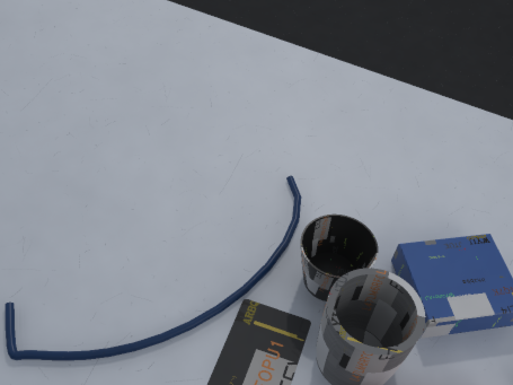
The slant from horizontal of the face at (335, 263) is 0°.
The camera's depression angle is 49°.
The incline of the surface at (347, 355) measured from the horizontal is 90°.
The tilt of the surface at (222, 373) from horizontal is 0°.
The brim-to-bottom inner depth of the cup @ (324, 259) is 39 millimetres.
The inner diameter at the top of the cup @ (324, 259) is 54 millimetres.
